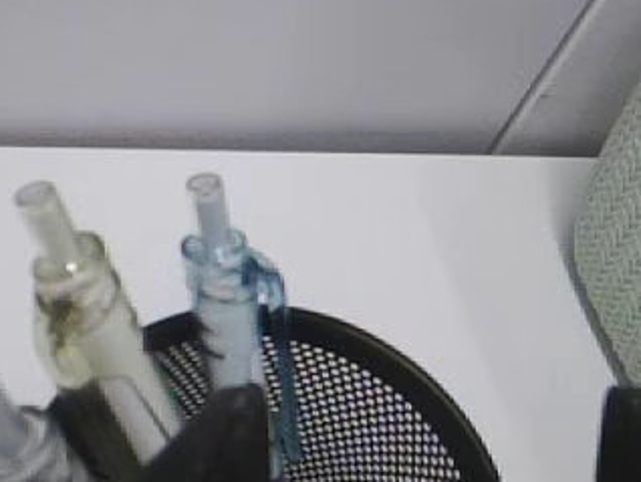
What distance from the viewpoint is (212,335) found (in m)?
0.177

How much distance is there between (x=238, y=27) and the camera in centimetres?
30.8

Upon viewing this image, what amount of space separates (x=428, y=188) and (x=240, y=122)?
0.070 meters

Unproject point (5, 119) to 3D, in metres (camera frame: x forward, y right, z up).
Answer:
(0.314, -0.096, 0.037)

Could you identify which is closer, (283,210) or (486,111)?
(283,210)

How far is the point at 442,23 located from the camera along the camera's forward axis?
13.03 inches

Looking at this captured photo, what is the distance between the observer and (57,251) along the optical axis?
0.504ft

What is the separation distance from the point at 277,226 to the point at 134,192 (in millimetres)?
45

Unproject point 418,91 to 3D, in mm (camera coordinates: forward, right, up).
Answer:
(359, 36, 55)

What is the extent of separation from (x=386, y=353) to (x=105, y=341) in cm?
5.4

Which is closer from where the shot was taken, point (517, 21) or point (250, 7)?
point (250, 7)

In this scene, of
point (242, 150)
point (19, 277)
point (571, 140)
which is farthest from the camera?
point (571, 140)

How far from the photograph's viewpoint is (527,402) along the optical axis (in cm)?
30.6

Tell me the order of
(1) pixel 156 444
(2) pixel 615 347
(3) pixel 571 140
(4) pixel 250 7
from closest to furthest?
1. (1) pixel 156 444
2. (4) pixel 250 7
3. (2) pixel 615 347
4. (3) pixel 571 140

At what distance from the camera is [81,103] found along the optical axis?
318 mm

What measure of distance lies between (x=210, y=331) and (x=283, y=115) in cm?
18.3

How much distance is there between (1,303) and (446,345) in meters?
0.129

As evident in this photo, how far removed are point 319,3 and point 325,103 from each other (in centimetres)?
4.9

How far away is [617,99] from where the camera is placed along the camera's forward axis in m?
0.392

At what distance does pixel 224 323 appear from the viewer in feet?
0.577

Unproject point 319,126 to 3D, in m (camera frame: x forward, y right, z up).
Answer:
(0.360, 0.000, 0.042)

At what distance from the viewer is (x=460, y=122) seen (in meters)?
0.381

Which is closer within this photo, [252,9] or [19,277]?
[19,277]
